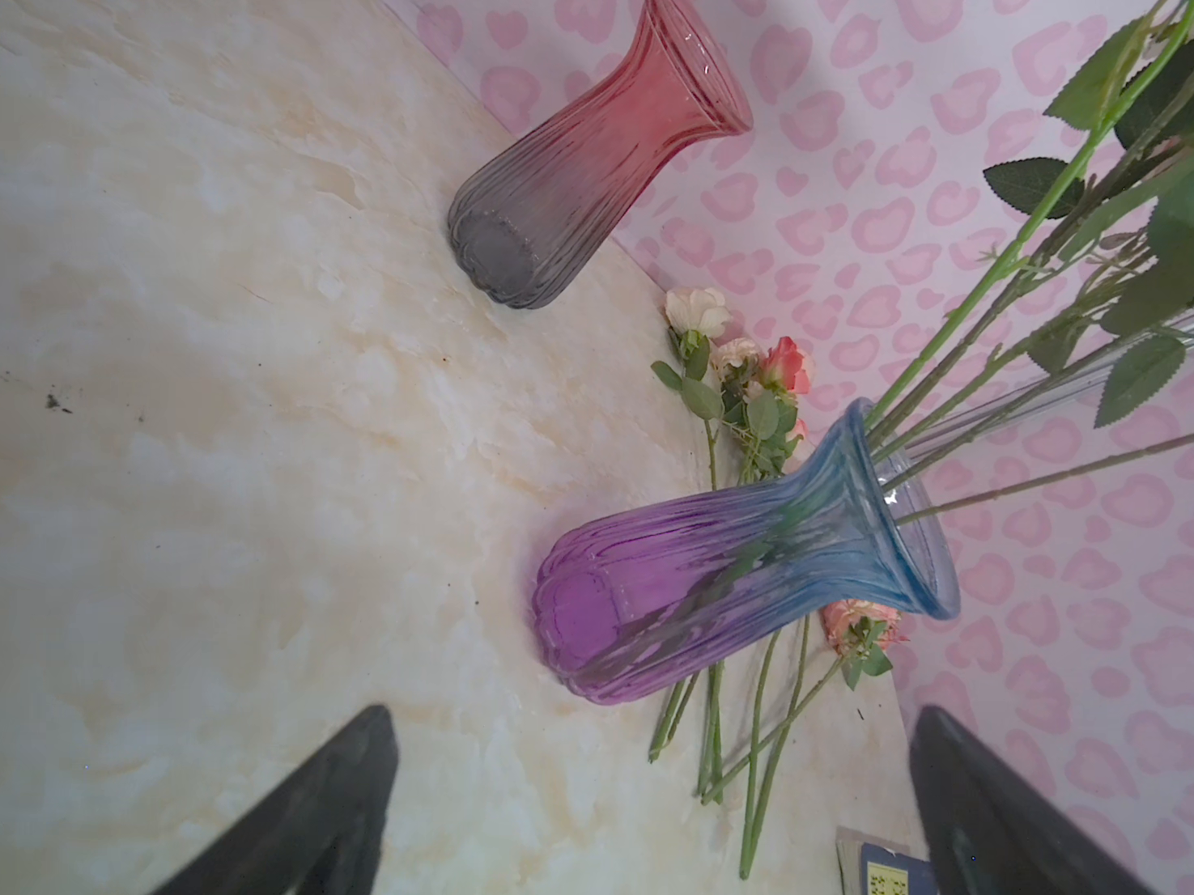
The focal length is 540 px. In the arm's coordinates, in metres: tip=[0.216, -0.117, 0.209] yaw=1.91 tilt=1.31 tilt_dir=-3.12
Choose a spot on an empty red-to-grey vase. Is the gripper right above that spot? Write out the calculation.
Empty red-to-grey vase: pixel (589, 153)
Where the gripper would land: (205, 834)
Error right in the image ≈ 0.026 m
Error up in the image ≈ 0.336 m
Image right, in the arm's axes = (cos(yaw), sin(yaw)) = (cos(1.91), sin(1.91)) = (-0.333, 0.943)
Image up, in the arm's axes = (-sin(yaw), cos(yaw)) = (-0.943, -0.333)
Move = error right * image right + error up * image up = 0.026 * (-0.333, 0.943) + 0.336 * (-0.943, -0.333) = (-0.326, -0.087) m
New position = tip + move = (0.216, -0.117) + (-0.326, -0.087) = (-0.110, -0.204) m
Length of the move = sqrt((-0.326)^2 + (-0.087)^2) = 0.337 m
Lined up (within 0.02 m)? 0.337 >= 0.02, so no
